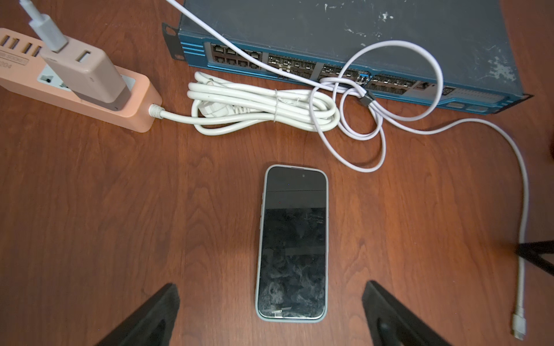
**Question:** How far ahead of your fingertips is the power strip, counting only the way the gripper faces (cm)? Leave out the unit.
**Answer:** 14.9

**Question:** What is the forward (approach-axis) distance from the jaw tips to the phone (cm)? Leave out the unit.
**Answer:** 9.1

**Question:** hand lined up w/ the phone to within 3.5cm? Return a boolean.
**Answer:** False

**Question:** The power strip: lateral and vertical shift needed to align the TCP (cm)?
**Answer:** 13.4 to the left / 6.7 up

